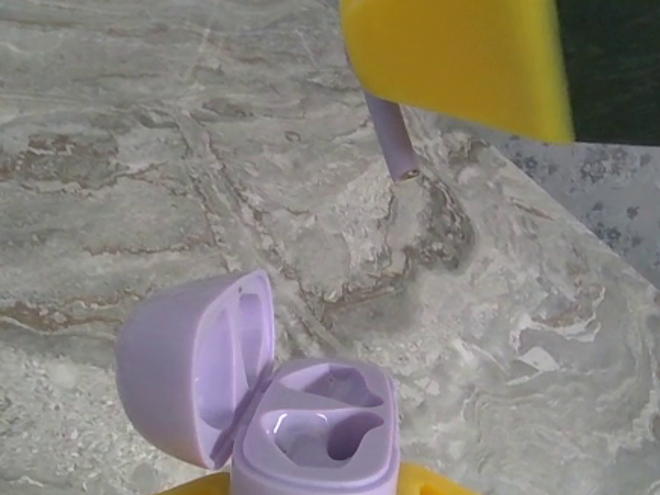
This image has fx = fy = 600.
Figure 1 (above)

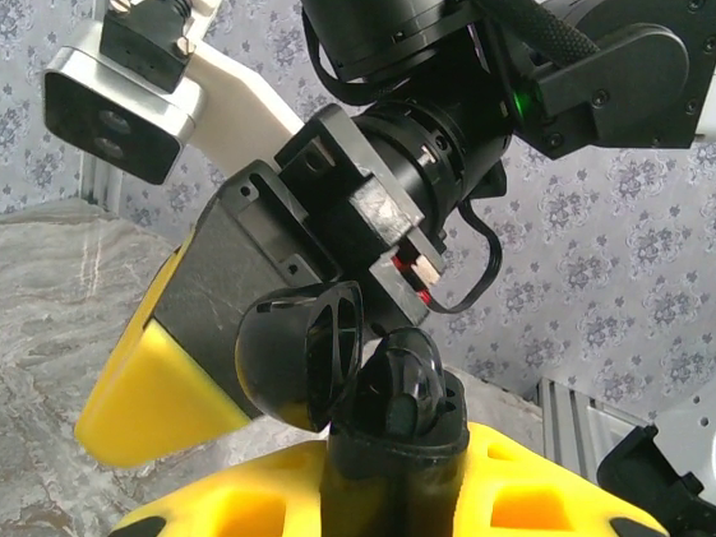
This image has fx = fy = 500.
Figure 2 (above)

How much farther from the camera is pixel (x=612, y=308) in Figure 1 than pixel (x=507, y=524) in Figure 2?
44.2 centimeters

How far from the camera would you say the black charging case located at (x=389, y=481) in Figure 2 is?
6.3 centimeters

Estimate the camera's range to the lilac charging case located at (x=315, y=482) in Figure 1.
6.0 centimeters

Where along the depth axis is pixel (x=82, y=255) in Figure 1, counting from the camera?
28.3 centimeters

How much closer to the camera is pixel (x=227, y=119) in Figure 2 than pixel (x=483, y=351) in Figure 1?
21.8 centimeters

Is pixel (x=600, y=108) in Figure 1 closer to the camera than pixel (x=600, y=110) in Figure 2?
yes

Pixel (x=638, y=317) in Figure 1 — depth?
51.9 centimeters

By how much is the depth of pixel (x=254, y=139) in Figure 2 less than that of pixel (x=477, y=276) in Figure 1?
26.9 centimeters

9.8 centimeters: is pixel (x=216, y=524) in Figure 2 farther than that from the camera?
no

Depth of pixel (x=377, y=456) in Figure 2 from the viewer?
6.3 centimeters

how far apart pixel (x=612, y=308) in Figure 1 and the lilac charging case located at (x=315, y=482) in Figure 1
50.8 centimeters

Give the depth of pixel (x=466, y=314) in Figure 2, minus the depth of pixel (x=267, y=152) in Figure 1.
28.1 centimeters

